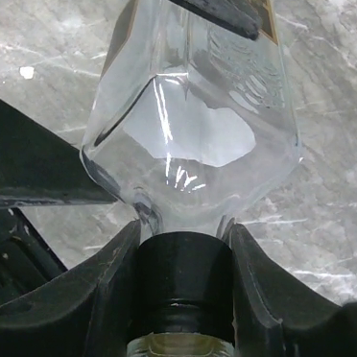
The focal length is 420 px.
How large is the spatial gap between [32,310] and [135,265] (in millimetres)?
52

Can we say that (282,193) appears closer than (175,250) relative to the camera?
No

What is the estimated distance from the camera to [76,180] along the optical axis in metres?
0.17

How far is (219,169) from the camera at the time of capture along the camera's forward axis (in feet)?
0.42

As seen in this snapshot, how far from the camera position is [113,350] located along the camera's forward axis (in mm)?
100

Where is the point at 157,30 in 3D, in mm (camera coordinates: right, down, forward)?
(-7, -48, 136)

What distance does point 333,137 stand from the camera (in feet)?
1.06

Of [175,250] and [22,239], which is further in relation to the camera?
[22,239]

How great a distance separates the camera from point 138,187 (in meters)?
0.13

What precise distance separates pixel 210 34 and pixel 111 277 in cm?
8.5

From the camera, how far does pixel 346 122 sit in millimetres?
319

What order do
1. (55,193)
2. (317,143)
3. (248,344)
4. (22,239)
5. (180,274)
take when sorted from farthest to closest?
(22,239) > (317,143) > (55,193) > (180,274) > (248,344)

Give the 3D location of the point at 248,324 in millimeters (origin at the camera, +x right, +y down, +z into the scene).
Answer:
(15, 32, 89)

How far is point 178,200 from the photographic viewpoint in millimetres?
123

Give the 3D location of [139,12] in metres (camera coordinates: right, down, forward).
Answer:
(-0.014, -0.061, 0.153)

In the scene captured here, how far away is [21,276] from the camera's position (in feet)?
1.15

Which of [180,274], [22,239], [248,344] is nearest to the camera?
[248,344]

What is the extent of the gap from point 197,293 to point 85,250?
259 mm

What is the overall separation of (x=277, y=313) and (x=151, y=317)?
0.152 ft

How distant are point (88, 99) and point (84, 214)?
0.09 metres

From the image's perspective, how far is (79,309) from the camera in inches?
2.94

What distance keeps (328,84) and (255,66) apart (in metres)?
0.20

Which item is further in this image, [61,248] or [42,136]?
[61,248]
